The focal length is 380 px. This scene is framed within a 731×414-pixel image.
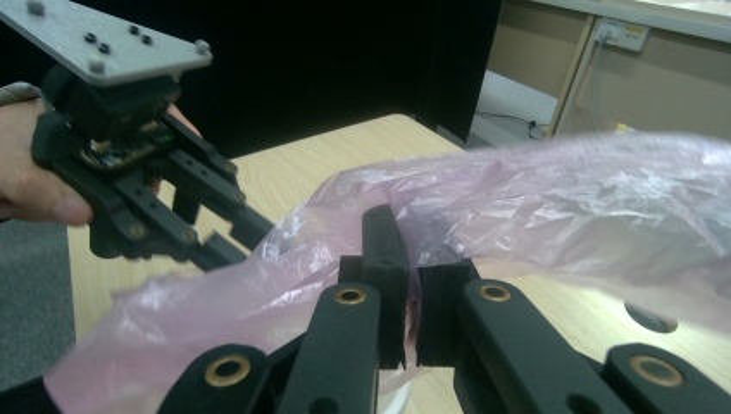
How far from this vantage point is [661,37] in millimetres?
1303

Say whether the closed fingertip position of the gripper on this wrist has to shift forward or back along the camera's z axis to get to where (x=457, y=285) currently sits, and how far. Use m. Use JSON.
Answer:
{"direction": "back", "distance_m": 0.030}

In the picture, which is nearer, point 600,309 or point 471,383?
point 471,383

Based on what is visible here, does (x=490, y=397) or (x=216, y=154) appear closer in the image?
(x=490, y=397)

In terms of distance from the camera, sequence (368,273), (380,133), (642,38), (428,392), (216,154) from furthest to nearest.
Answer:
1. (642,38)
2. (380,133)
3. (428,392)
4. (216,154)
5. (368,273)

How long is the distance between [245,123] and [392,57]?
536 millimetres

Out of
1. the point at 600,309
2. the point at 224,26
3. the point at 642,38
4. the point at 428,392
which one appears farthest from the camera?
the point at 642,38

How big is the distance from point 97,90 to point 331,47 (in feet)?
3.42

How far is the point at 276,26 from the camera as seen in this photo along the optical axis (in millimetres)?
1001

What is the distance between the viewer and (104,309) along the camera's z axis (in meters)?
0.40

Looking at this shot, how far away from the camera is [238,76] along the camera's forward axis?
3.299 ft

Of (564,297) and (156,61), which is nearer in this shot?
(156,61)

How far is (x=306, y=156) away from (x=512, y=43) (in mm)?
1550

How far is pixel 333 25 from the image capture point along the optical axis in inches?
42.84

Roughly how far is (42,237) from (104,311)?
4.365 ft

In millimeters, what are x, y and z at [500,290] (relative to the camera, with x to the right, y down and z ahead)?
(27, 16, 74)

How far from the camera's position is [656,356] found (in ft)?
0.19

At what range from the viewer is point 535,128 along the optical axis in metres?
2.16

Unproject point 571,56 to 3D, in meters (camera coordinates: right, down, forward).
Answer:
(0.876, -0.642, 1.567)

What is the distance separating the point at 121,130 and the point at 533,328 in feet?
0.68

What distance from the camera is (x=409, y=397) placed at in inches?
12.94

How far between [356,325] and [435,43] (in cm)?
140.0

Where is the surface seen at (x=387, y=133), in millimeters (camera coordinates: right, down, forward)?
(43, -140, 702)

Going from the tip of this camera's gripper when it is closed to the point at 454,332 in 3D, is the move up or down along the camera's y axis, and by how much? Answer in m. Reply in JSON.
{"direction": "down", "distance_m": 0.018}

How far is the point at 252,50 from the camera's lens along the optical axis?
0.99 m

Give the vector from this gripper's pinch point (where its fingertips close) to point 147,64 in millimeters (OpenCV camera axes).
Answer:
(-113, -77, 66)

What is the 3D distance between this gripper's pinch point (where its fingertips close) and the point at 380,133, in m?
0.61
